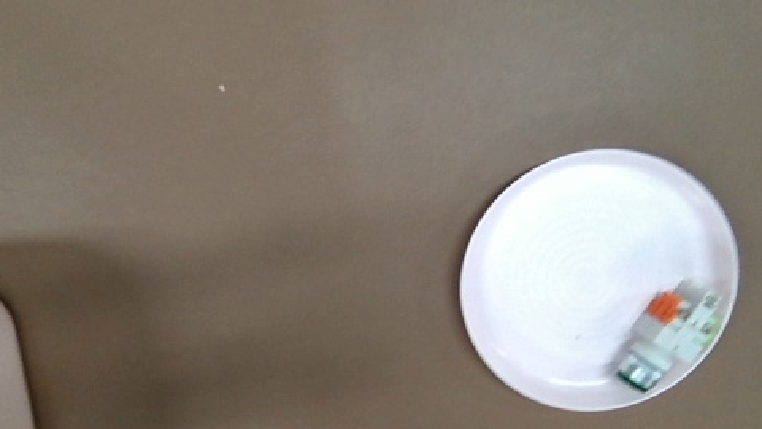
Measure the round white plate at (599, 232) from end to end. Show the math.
True size ≈ 18.7 cm
Edge pixels: (465, 324), (732, 235)
Apparent size = √((732 − 465)² + (324 − 235)²) = 281 px
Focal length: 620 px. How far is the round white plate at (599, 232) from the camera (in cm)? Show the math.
Distance from the camera = focal length × true size / apparent size = 620 × 18.7 / 281 = 41.3 cm
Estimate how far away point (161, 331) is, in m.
0.48
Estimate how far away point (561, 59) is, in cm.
41.1
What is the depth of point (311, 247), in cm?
45.7
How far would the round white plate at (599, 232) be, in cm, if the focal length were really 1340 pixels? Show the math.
Distance from the camera = focal length × true size / apparent size = 1340 × 18.7 / 281 = 89.2 cm
